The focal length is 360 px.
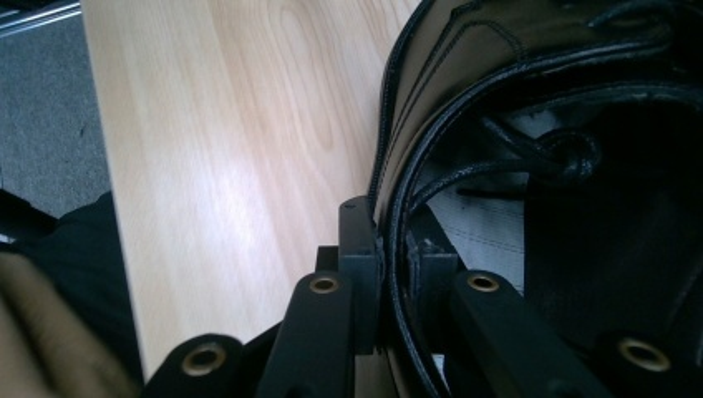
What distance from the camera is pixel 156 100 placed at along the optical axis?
8.71 inches

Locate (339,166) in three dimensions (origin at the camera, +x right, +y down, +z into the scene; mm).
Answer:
(-6, -19, 202)

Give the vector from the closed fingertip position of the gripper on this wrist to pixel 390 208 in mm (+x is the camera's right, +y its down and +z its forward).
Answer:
(0, -6, -29)

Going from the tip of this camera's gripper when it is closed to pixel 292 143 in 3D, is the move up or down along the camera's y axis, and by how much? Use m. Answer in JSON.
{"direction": "up", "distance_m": 0.041}

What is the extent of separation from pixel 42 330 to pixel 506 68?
288 millimetres

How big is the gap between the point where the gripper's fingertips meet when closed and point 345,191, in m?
0.088

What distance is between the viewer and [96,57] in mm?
233

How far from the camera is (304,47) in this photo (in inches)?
8.84

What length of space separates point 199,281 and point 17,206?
0.863ft

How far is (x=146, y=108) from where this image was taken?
0.723 feet

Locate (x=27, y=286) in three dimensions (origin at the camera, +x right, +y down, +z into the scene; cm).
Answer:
(-21.6, 5.8, 24.0)

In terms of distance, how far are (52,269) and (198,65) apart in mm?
189

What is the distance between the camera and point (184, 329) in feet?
0.607

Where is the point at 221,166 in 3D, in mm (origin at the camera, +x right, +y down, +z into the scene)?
(-74, -19, 207)

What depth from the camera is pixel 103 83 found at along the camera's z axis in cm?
22.8

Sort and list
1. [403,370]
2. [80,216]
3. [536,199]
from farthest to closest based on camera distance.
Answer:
1. [80,216]
2. [536,199]
3. [403,370]

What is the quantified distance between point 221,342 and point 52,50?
1.420m

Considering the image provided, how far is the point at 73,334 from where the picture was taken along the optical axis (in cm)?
22.9

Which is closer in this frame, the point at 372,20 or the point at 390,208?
the point at 390,208

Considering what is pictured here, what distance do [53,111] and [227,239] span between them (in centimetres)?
117.3

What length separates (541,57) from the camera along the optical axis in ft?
0.266

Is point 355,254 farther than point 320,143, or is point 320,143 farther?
point 320,143

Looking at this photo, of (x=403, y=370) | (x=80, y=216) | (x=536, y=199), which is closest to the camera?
(x=403, y=370)

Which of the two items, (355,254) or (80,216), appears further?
(80,216)

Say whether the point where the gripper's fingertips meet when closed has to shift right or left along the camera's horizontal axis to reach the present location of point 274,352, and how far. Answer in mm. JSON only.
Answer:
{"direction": "left", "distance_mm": 21}

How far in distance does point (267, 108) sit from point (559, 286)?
18.4 centimetres

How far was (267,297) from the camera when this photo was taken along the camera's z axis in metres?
0.186
